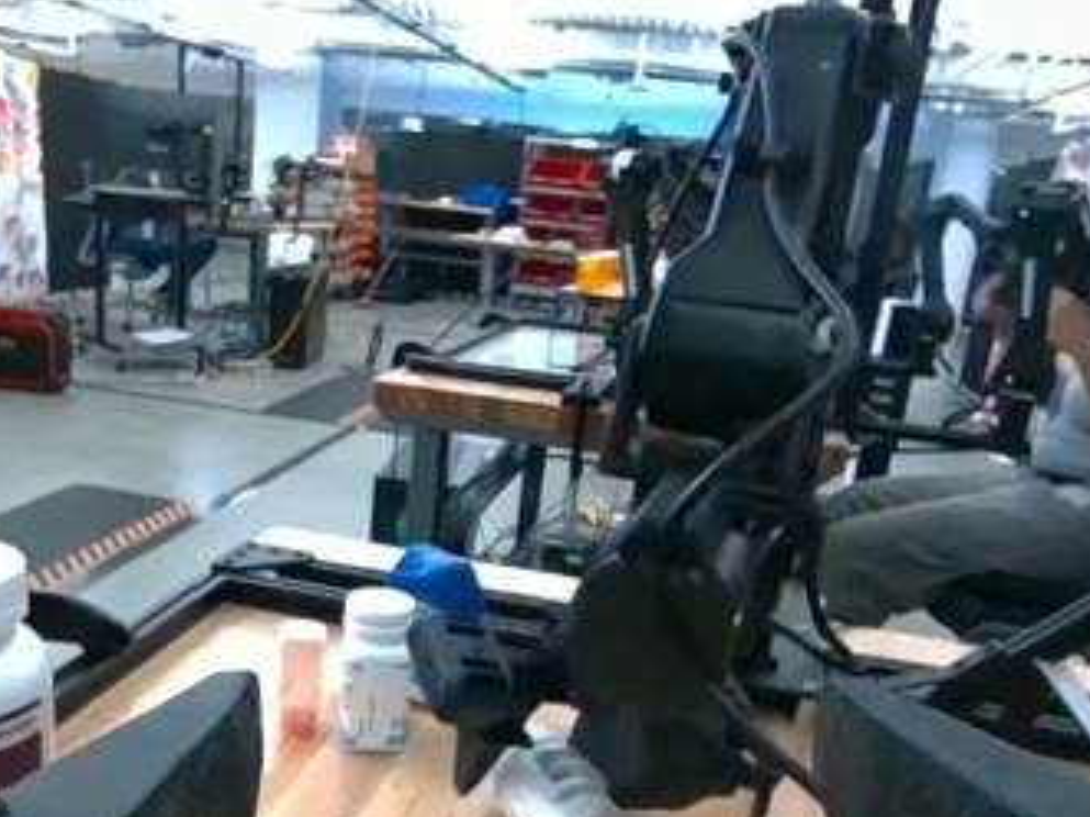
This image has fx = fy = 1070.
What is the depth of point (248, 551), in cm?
83.0
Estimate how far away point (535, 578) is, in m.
0.862
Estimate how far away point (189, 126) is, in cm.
495.9
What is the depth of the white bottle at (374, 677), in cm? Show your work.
Physical size: about 8.9 cm
Endpoints: (372, 750), (378, 589)
Size in the image = sqrt((378 - 372)^2 + (750 - 589)^2) = 161 px
Depth = focal length * physical size / size in the image = 1070 * 8.9 / 161 = 59.1 cm
